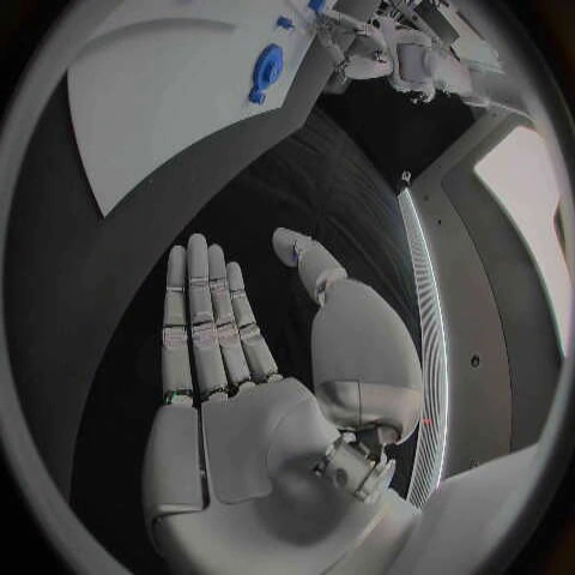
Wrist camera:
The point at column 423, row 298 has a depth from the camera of 4ft.
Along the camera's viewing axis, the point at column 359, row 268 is 3ft out.
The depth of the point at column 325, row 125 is 6ft.
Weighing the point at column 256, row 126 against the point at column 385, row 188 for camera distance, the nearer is the point at column 256, row 126.
